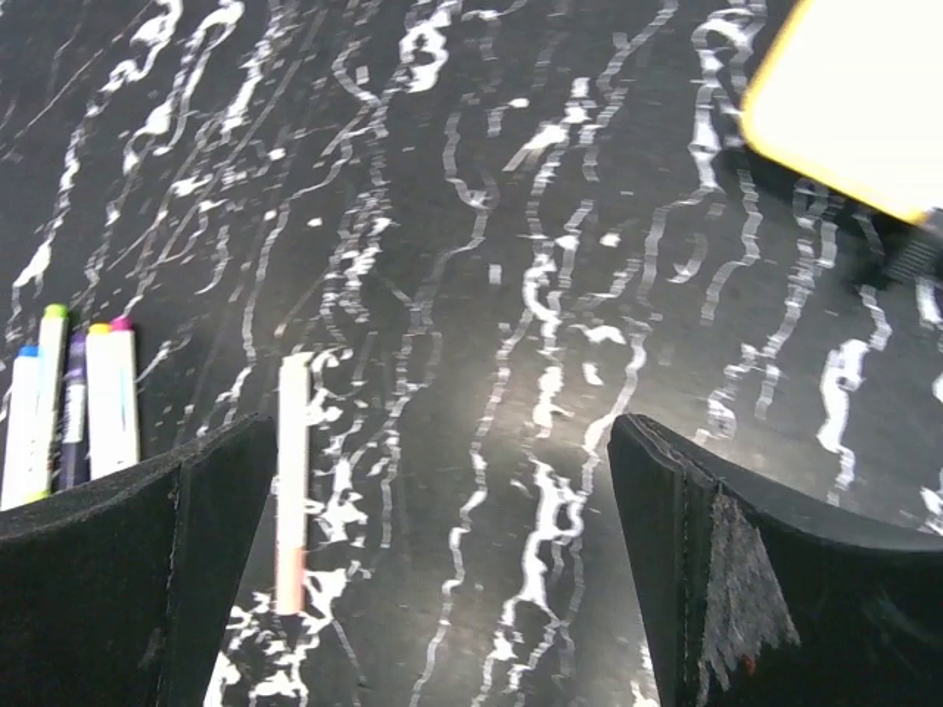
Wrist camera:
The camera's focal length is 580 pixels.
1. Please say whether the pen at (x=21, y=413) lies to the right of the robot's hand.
Nope.
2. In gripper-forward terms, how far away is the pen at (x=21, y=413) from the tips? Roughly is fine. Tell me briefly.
About 9 centimetres.
